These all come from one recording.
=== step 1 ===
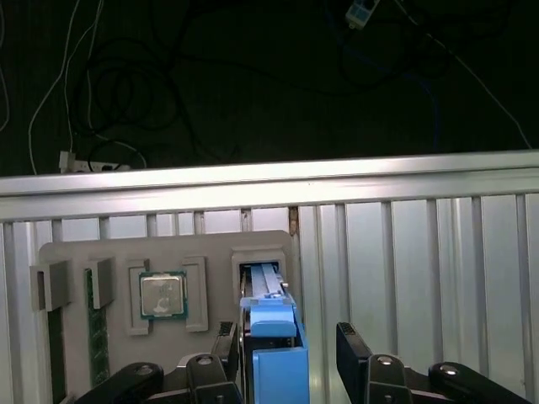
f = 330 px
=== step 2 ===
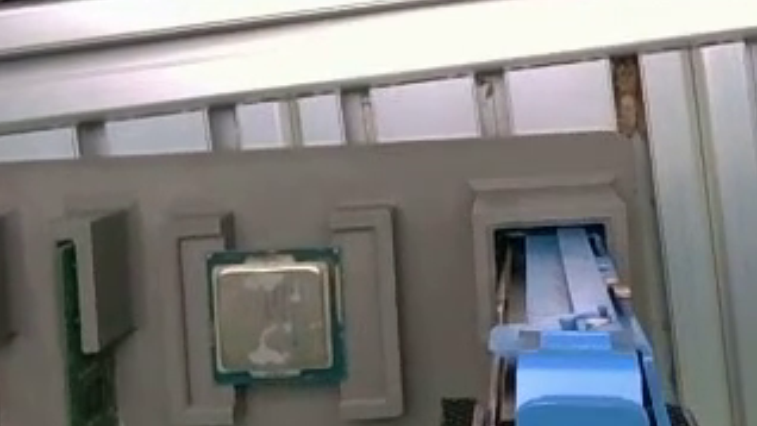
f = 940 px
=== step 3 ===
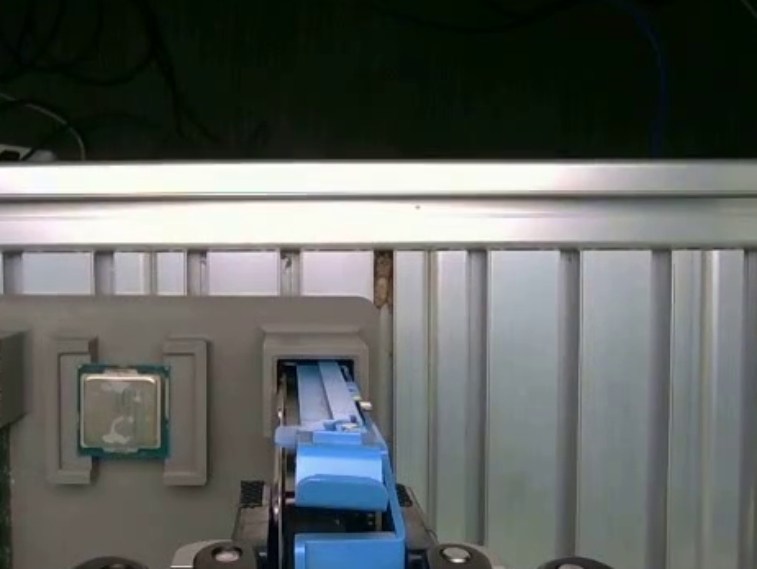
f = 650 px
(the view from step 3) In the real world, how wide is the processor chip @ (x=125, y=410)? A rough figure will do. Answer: Maybe 36 mm.
